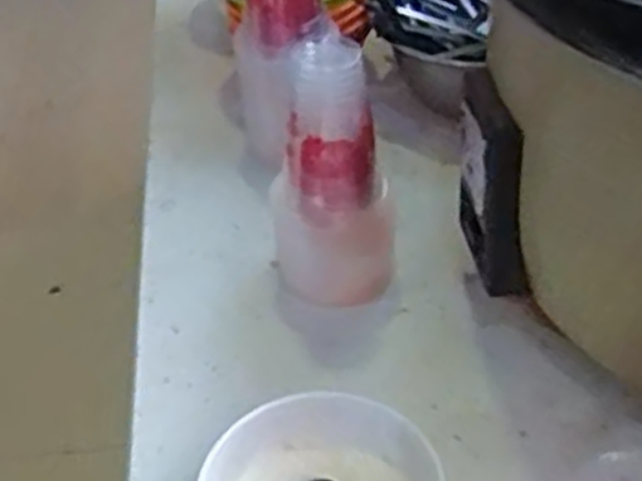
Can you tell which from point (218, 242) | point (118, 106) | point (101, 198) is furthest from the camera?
point (118, 106)

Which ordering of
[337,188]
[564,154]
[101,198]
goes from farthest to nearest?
[101,198] > [337,188] > [564,154]

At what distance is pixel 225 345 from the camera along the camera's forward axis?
0.704 m

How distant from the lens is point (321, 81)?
639mm

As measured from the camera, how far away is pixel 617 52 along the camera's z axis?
0.465m

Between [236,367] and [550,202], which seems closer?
[550,202]

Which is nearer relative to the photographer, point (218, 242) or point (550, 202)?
point (550, 202)

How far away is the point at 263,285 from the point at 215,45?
1.356 feet

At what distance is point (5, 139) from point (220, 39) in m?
1.357

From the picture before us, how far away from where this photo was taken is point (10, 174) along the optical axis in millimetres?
2164

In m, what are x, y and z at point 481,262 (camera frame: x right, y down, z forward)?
(0.116, 0.016, 0.672)

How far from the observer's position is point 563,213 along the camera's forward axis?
59.4cm

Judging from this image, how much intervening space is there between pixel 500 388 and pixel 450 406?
0.123 ft

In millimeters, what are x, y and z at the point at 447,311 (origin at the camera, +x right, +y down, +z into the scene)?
(97, 54, 710)

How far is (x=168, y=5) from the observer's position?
3.684 feet

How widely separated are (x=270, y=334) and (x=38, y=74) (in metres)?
1.971

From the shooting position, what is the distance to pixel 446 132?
2.933 feet

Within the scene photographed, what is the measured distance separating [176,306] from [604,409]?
330 millimetres

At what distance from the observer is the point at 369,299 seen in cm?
72.8

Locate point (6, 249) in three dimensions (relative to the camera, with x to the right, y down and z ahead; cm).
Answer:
(-65.8, 2.0, 197.4)

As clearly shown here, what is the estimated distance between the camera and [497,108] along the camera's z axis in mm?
588

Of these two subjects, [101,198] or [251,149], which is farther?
[101,198]

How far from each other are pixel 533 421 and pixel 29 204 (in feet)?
5.470
